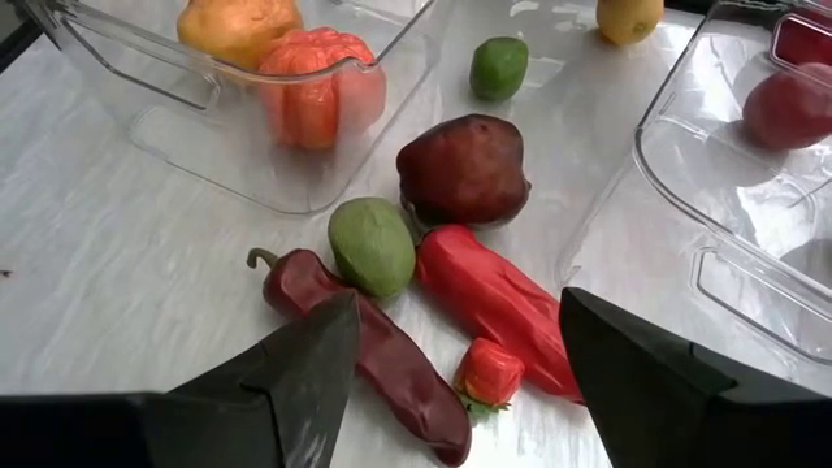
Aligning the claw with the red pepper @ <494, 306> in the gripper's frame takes 3 centimetres to the right and 5 centimetres down.
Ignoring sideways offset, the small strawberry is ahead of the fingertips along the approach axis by 6 centimetres.
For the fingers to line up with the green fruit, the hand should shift 4 centimetres to the left.
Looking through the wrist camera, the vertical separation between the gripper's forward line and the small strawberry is 7 centimetres down.
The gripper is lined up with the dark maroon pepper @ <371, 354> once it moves 3 centimetres to the left and 6 centimetres down.
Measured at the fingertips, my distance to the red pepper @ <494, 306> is 11 centimetres.
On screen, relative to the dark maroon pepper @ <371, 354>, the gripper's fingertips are higher.
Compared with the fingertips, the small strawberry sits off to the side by 2 centimetres to the right.
